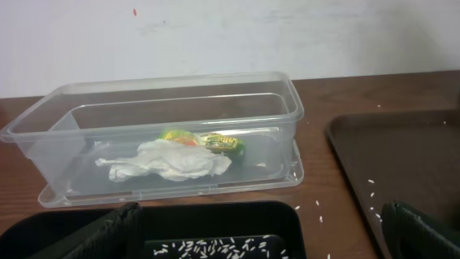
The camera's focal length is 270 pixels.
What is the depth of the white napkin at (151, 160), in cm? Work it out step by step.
Real span ≈ 15.7 cm
Endpoints: (96, 161), (230, 159)
Apparent span = sqrt((230 - 96)^2 + (161 - 159)^2) = 134 px
Distance from the camera = focal length * real span / apparent span = 270 * 15.7 / 134 = 31.6 cm
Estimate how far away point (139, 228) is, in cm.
9.6
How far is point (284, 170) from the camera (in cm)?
34.0
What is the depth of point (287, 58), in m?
0.582
